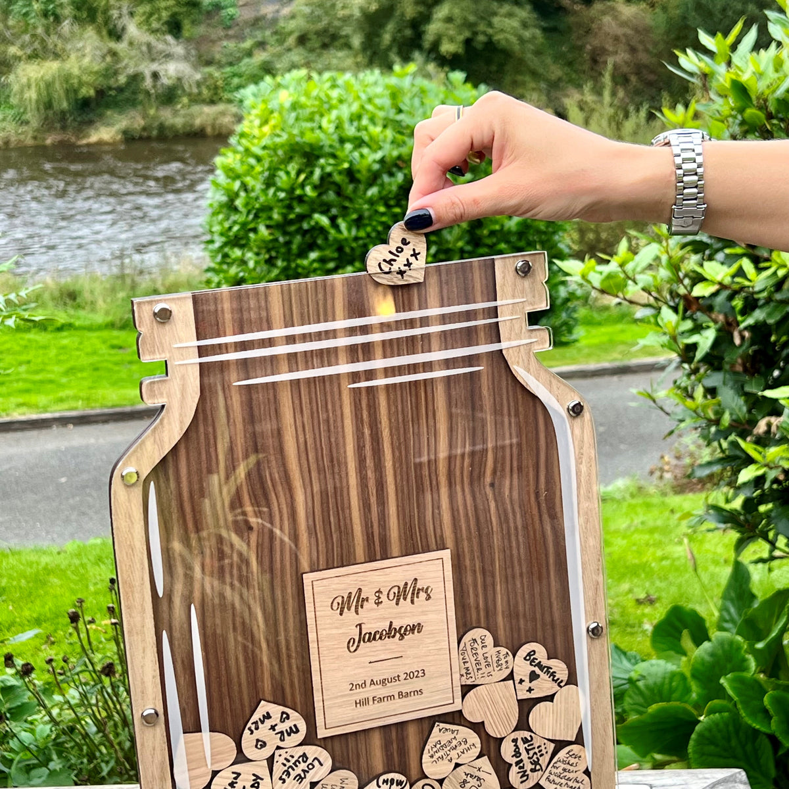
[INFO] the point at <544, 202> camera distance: 74.2 centimeters
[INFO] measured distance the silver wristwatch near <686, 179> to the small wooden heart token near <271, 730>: 39.9 centimeters
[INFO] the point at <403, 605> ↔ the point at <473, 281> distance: 18.9 centimeters
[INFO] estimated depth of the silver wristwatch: 75.6 centimeters
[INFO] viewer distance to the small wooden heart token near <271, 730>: 71.4 centimeters
